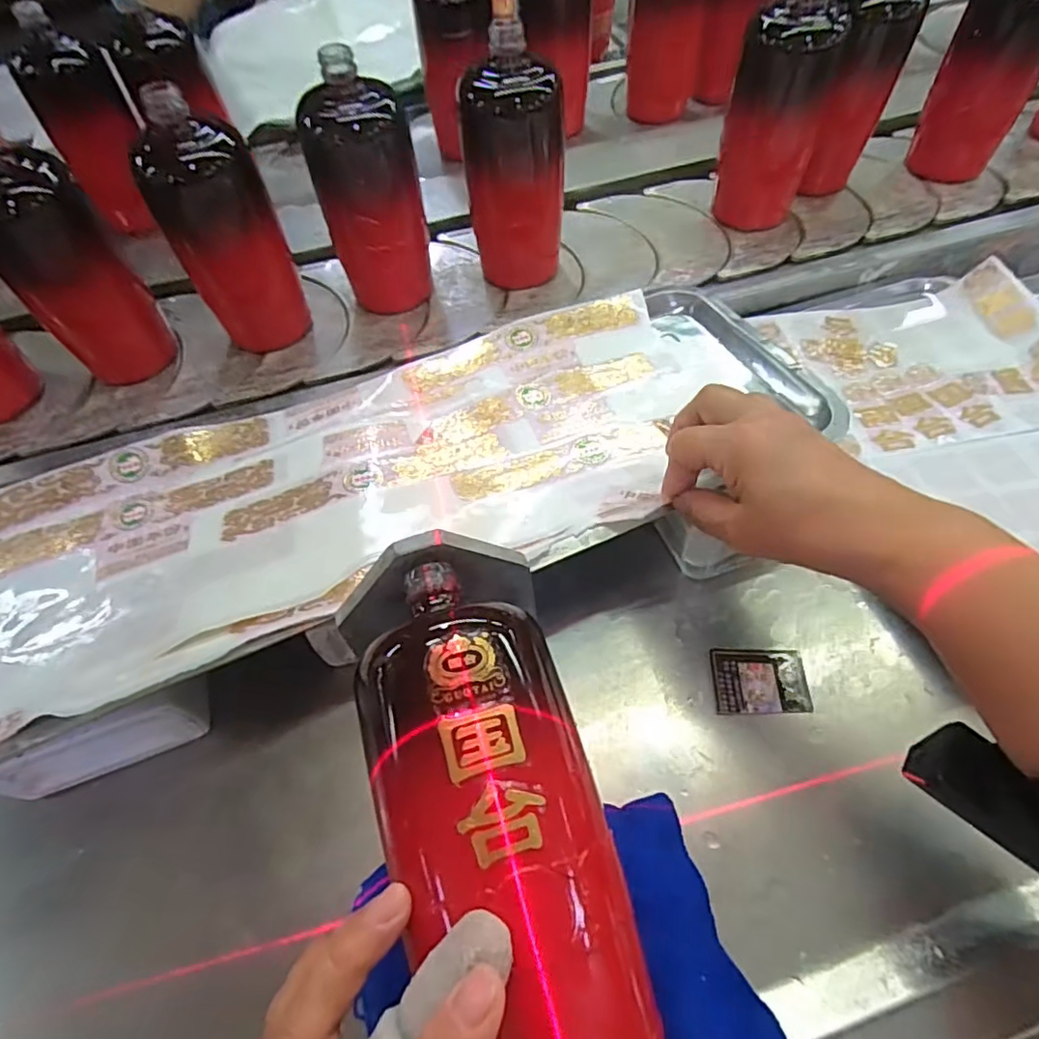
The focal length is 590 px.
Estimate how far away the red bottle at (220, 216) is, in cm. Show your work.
Opposite edges: (151, 82), (284, 348)
True size ≈ 23.4 cm
Size in pixels = √((284 − 151)² + (348 − 82)²) = 297 px
Depth = focal length × true size ÷ size in pixels = 590 × 23.4 ÷ 297 = 46.5 cm
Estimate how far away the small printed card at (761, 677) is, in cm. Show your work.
Opposite edges: (712, 681), (807, 682)
True size ≈ 5.6 cm
Size in pixels = √((807 − 712)² + (682 − 681)²) = 95 px
Depth = focal length × true size ÷ size in pixels = 590 × 5.6 ÷ 95 = 34.8 cm
